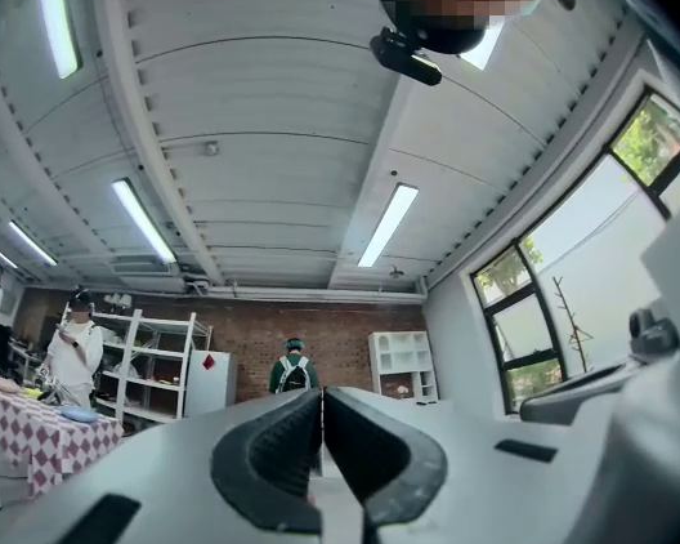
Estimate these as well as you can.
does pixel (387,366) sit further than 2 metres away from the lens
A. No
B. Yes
B
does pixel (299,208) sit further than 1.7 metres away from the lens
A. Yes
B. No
A
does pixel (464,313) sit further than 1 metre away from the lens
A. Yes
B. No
A
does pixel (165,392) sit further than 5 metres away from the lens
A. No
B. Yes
A
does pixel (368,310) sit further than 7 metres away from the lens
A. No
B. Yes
A
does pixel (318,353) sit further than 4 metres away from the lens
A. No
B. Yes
A
